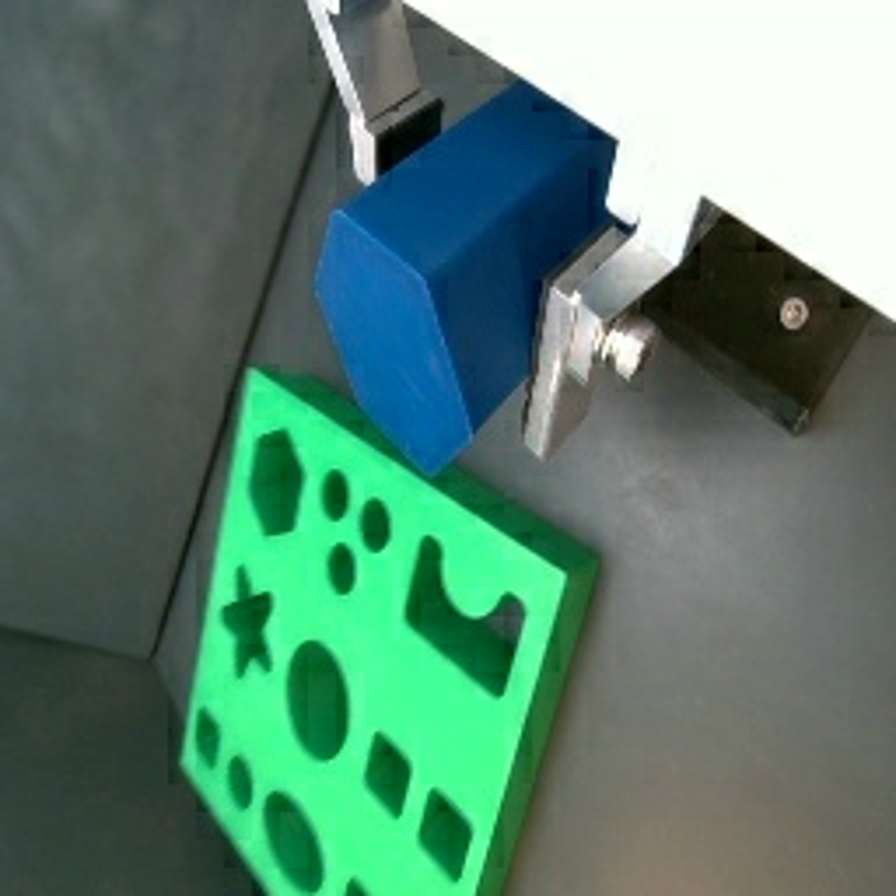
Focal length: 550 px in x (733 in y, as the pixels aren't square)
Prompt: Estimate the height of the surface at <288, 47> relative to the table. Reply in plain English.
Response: The surface at <288, 47> is 3.1 centimeters above the table.

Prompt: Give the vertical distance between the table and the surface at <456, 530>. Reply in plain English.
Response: Relative to the table, the height of the surface at <456, 530> is 4.9 centimeters.

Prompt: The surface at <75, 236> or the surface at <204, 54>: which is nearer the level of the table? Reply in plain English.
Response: The one that's lower is the surface at <204, 54>.

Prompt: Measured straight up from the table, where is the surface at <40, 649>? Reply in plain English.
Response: Relative to the table, the height of the surface at <40, 649> is 7.2 centimeters.

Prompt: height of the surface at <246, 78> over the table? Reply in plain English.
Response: Relative to the table, the height of the surface at <246, 78> is 4.5 centimeters.

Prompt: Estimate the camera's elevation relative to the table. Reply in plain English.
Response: The camera is 27.7 centimeters above the table.

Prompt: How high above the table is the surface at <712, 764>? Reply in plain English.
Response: The surface at <712, 764> is 0.0 centimeters above the table.

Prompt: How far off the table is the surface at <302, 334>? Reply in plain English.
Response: Relative to the table, the height of the surface at <302, 334> is 0.0 centimeters.

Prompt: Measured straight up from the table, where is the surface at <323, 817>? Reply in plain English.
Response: Measured up from the table, the surface at <323, 817> is at 4.9 centimeters.

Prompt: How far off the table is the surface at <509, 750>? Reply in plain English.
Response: Measured up from the table, the surface at <509, 750> is at 4.9 centimeters.

